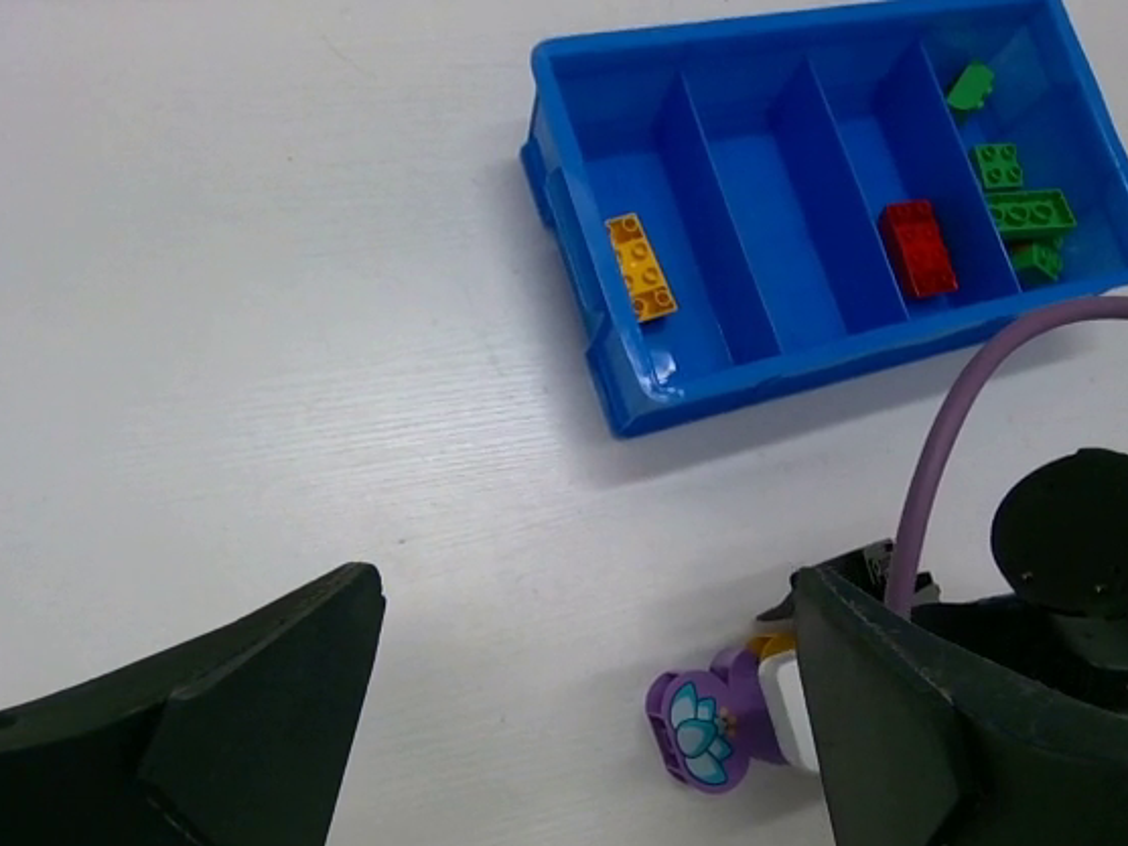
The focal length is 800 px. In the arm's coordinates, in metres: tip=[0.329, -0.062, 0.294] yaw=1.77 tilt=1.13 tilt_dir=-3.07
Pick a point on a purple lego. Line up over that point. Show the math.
Purple lego: at (711, 721)
Where the gripper would land: (466, 646)
Offset right in the picture ≈ 0.123 m
Offset up in the picture ≈ -0.037 m
Picture right, in the arm's axes = (cos(yaw), sin(yaw)) = (cos(1.77), sin(1.77)) = (-0.198, 0.980)
Picture up, in the arm's axes = (-sin(yaw), cos(yaw)) = (-0.980, -0.198)
Move = offset right · picture right + offset up · picture up = 0.123 · (-0.198, 0.980) + (-0.037) · (-0.980, -0.198) = (0.012, 0.128) m
Target = tip + move = (0.329, -0.062) + (0.012, 0.128) = (0.341, 0.066) m
Length of the move = √(0.012² + 0.128²) = 0.129 m
Lined up to begin with (within 0.02 m)? 0.129 ≥ 0.02, so no
